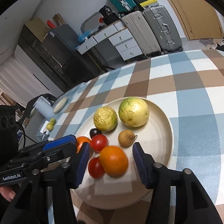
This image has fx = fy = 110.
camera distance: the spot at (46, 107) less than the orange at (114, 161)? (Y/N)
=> N.
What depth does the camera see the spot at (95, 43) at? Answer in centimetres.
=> About 144.2 centimetres.
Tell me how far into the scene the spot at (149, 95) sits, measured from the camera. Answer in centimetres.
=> About 21.8 centimetres.
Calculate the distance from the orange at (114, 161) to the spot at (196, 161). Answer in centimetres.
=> About 10.8 centimetres.
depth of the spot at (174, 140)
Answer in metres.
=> About 0.126 metres.
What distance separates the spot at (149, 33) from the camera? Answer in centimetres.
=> About 109.2 centimetres.
